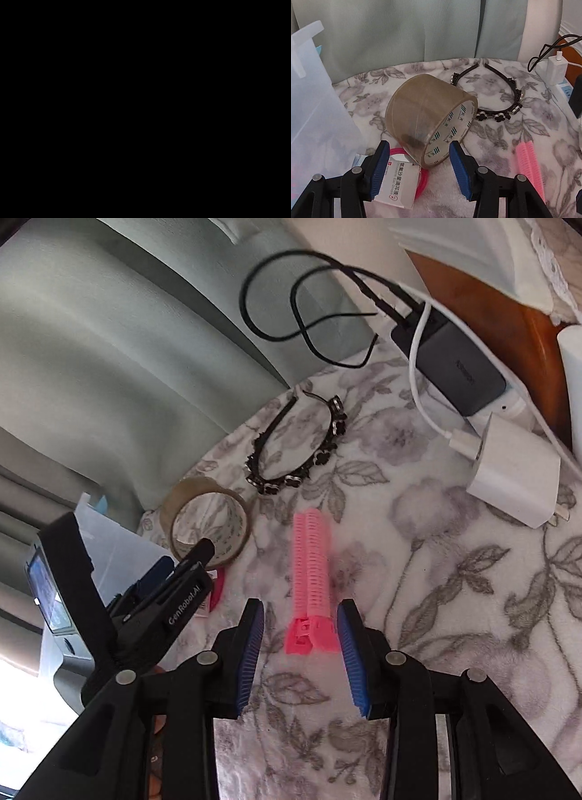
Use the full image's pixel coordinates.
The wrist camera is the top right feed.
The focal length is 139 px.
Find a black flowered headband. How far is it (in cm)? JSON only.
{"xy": [517, 95], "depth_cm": 18.6}
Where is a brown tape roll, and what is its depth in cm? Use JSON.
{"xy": [430, 117], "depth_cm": 9.6}
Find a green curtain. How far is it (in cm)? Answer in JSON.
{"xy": [385, 9], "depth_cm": 19.4}
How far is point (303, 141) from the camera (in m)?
0.08
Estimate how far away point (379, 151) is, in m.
0.10
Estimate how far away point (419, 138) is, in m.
0.10
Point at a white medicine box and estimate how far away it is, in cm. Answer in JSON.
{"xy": [398, 185], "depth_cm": 10.8}
